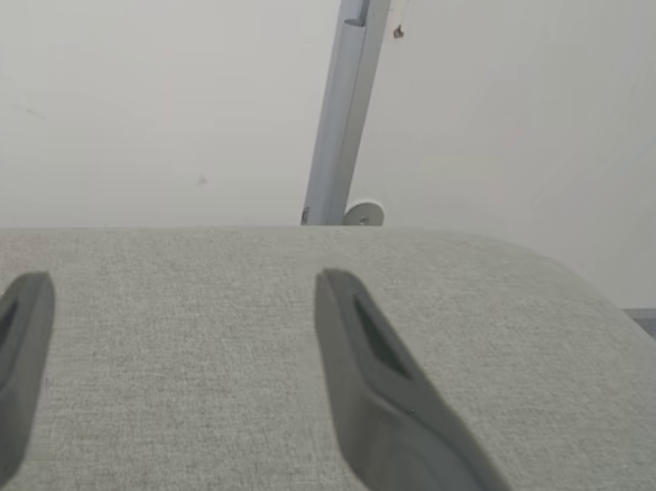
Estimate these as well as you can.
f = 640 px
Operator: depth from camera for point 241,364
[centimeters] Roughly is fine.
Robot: Around 31 cm
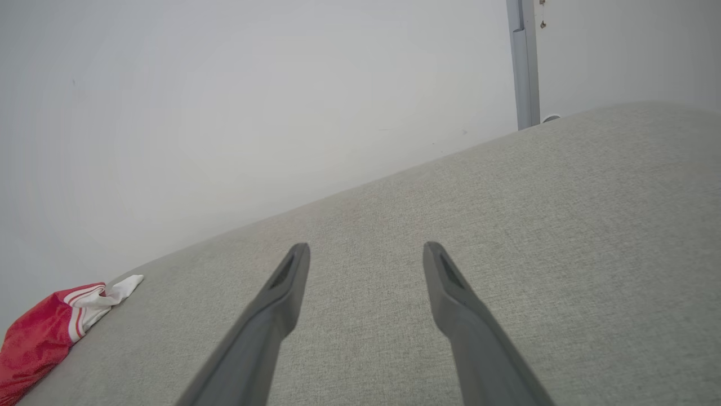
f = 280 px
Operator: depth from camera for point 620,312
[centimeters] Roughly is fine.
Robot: Around 16 cm
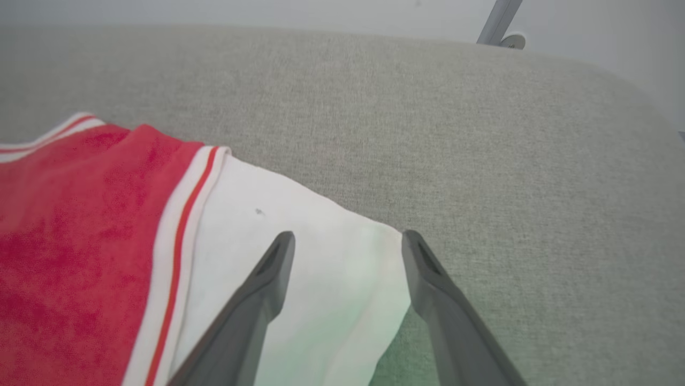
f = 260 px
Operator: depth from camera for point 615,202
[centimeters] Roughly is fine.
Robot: Around 16 cm
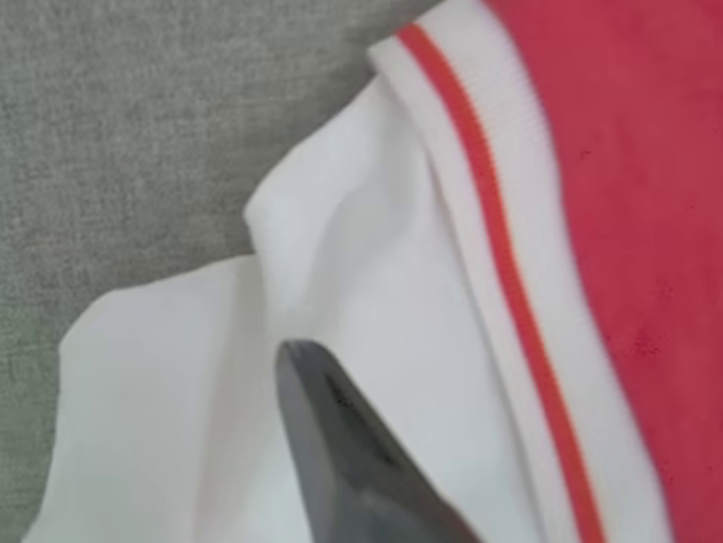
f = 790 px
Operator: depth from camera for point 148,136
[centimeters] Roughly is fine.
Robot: Around 14 cm
